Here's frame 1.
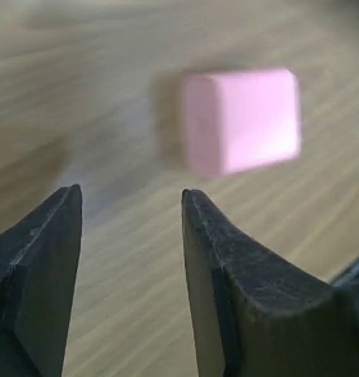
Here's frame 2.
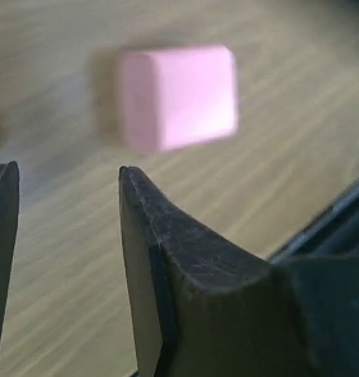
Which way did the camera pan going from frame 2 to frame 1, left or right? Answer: left
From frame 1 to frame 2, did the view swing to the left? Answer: no
